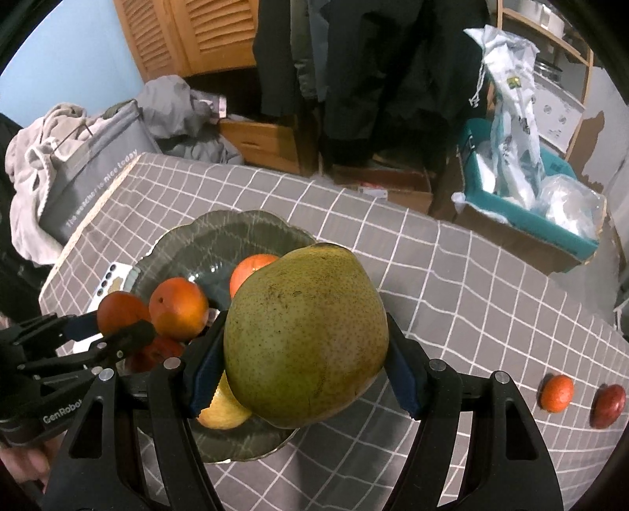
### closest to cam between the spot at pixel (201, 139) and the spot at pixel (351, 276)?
Pretty sure it's the spot at pixel (351, 276).

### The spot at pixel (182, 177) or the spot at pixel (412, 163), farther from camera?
Probably the spot at pixel (412, 163).

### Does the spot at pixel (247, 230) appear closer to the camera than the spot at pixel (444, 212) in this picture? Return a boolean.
true

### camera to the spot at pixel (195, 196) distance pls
About 32.7 centimeters from the camera.

